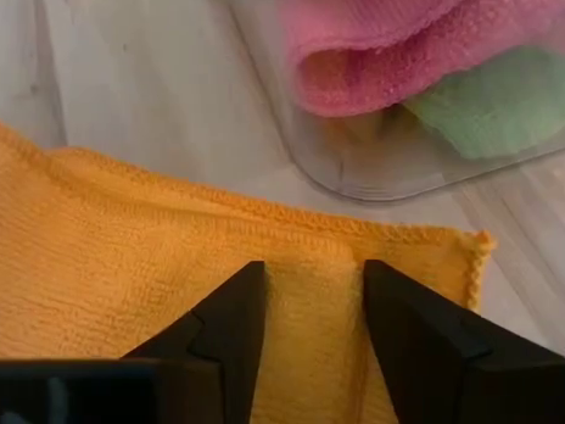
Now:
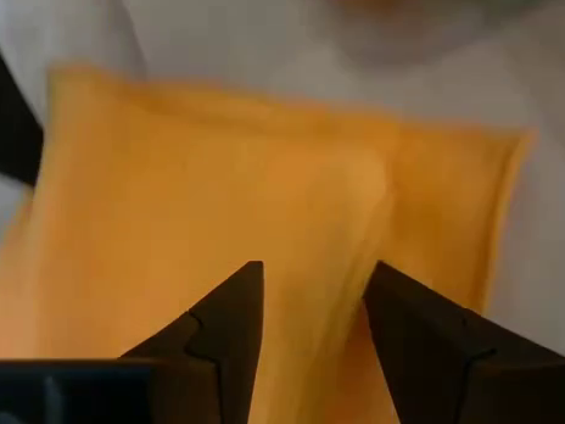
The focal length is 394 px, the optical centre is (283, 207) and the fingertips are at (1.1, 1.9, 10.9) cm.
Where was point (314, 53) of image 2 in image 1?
[277, 175]
